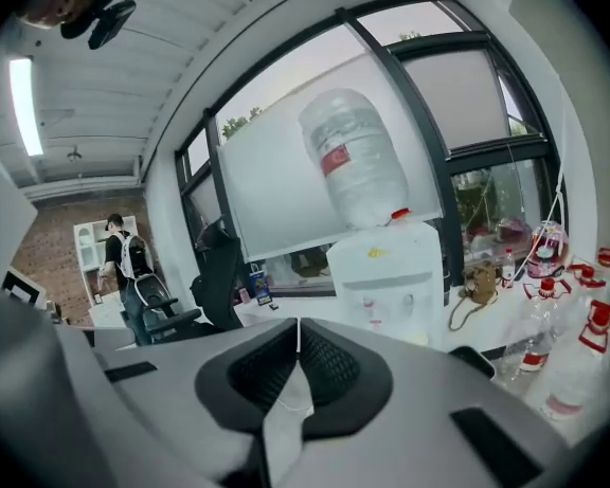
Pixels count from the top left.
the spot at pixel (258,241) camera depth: 1.5 m.
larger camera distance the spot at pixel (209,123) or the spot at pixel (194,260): The spot at pixel (194,260).
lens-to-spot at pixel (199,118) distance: 1.4 m.
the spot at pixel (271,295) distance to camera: 1.5 m.
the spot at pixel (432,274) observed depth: 0.3 m.
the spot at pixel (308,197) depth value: 1.1 m.
